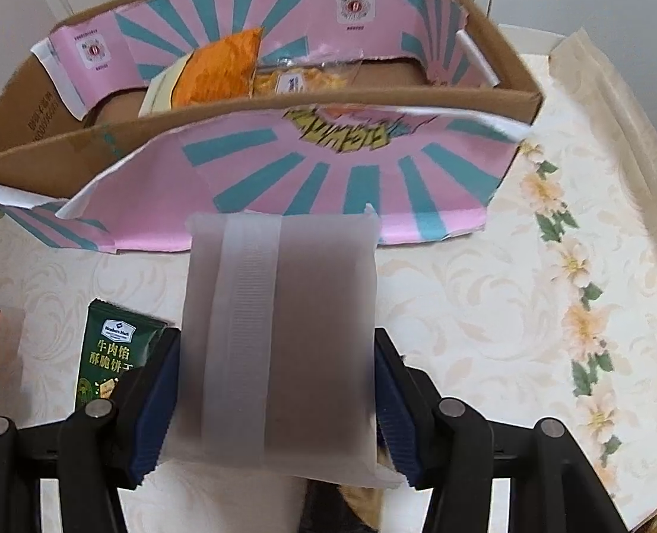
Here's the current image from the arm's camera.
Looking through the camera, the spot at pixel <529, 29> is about 25.7 centimetres away.
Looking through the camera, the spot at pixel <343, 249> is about 13.0 centimetres away.
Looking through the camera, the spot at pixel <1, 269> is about 21.0 centimetres away.
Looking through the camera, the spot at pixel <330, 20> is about 23.0 centimetres away.
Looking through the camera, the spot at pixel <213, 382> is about 10.6 centimetres away.
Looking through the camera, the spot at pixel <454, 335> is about 18.6 centimetres away.
